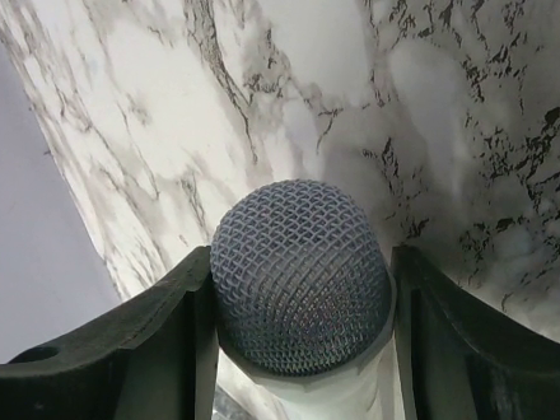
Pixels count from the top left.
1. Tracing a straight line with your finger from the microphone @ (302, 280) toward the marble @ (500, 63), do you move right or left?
right
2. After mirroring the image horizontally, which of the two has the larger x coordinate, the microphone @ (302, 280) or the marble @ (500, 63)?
the microphone
